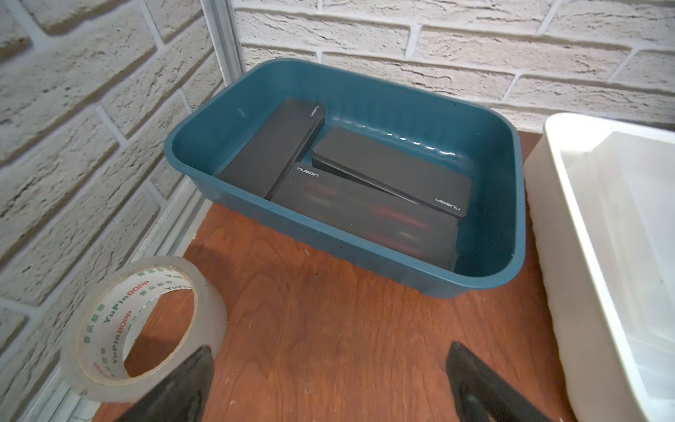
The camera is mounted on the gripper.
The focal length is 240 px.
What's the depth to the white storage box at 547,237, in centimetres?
around 24.8 cm

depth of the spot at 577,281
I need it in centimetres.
around 19.6 cm

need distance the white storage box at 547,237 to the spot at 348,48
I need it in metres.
around 0.377 m

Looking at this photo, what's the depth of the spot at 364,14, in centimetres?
around 36.0 cm

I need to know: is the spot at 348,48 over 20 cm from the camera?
yes

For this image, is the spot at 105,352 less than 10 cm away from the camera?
no

